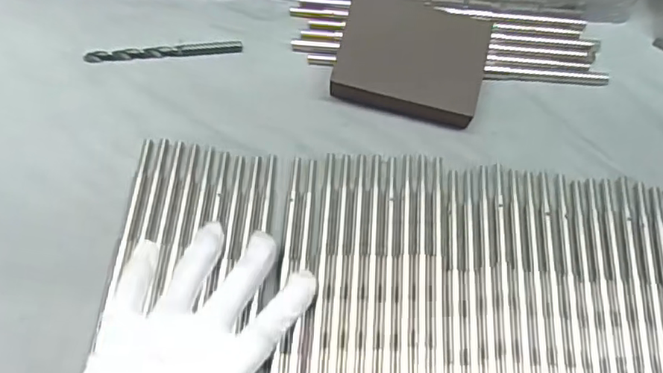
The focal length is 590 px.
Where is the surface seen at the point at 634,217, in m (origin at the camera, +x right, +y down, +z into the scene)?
(0.194, 0.020, 0.373)

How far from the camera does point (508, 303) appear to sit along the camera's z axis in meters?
0.346

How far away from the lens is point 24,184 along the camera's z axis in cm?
37.1

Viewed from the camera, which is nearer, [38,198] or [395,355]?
[395,355]

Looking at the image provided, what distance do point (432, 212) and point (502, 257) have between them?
0.166 ft

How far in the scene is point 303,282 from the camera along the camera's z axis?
335 mm

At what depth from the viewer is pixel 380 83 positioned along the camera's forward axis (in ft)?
1.273

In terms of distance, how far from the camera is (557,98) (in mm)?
412

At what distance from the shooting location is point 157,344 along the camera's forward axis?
12.19 inches

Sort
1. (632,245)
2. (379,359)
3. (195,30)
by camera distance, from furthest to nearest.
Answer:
(195,30) → (632,245) → (379,359)

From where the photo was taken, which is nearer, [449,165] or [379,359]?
[379,359]

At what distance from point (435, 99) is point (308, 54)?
99 millimetres

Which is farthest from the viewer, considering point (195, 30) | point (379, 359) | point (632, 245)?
point (195, 30)

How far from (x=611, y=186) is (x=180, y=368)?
0.940ft

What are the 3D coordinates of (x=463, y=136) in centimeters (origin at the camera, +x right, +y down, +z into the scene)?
(8.9, -3.3, 39.7)

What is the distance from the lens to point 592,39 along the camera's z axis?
0.433 metres

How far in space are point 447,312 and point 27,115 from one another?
29.5cm

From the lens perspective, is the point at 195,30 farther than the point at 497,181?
Yes

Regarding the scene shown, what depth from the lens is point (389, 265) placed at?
13.94 inches

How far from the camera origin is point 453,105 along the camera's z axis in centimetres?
38.3

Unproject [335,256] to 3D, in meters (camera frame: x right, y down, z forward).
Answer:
(0.002, 0.042, 0.355)

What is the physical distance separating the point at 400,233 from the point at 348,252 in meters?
0.034

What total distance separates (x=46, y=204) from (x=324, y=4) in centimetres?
23.1
